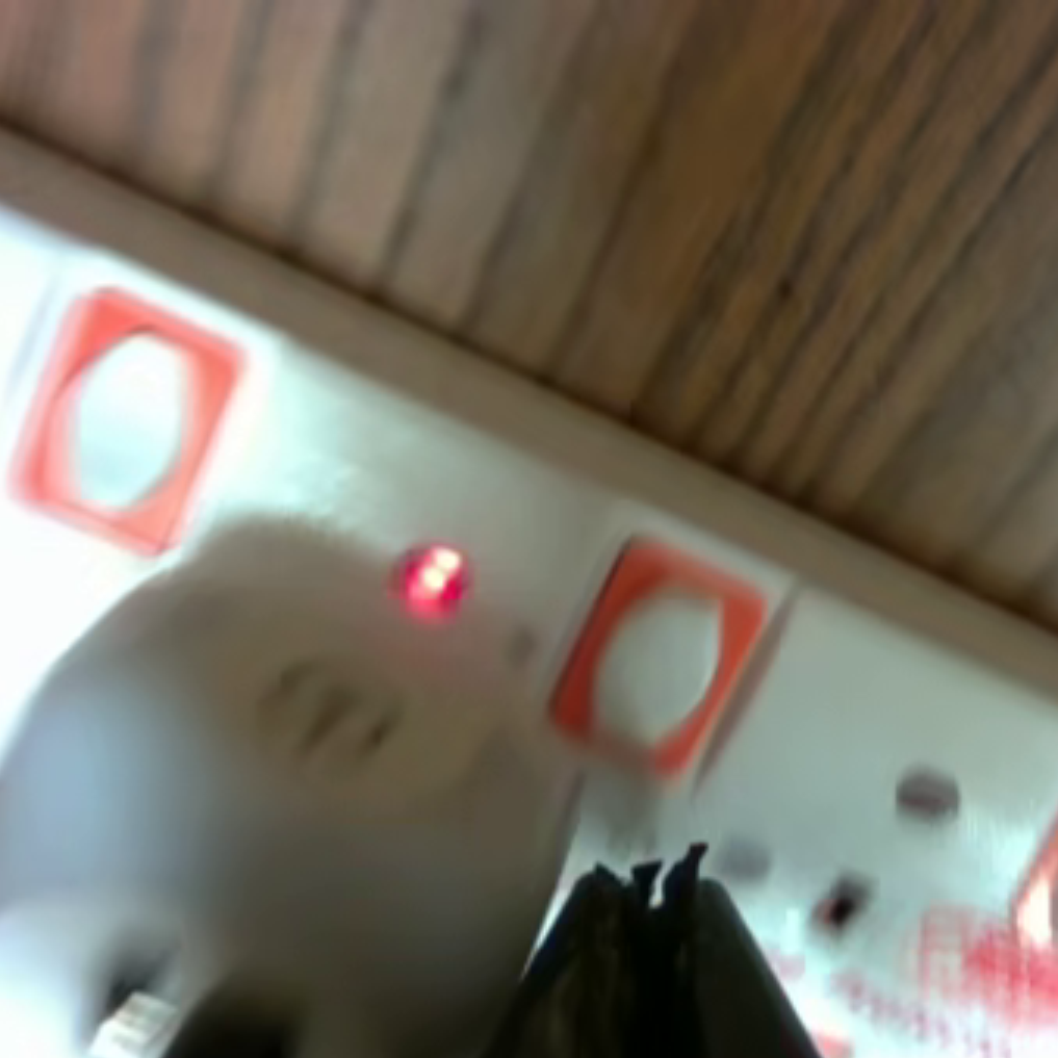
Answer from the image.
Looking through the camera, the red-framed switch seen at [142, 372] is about 9 centimeters away.
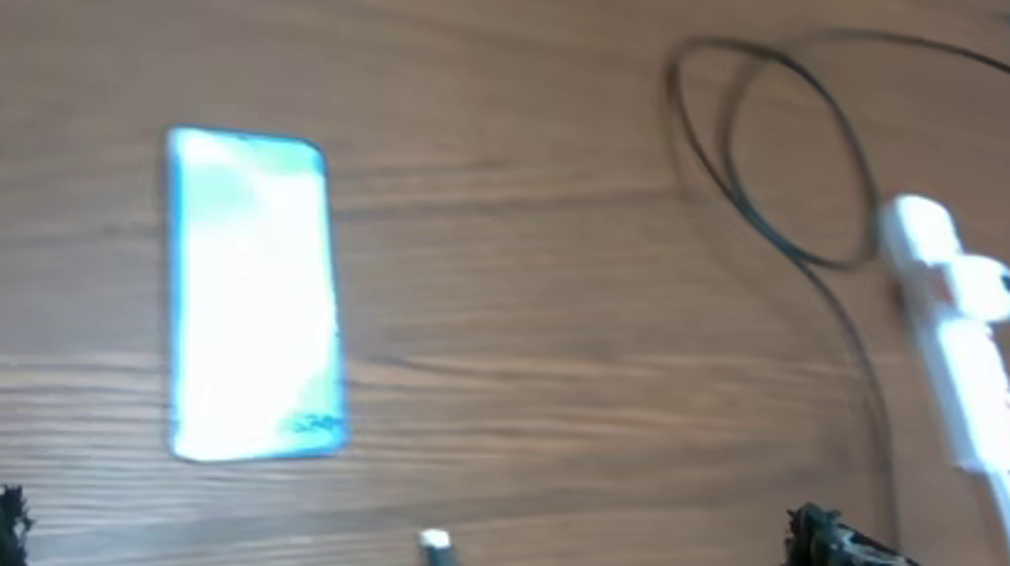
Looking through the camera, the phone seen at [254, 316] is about 37 centimeters away.
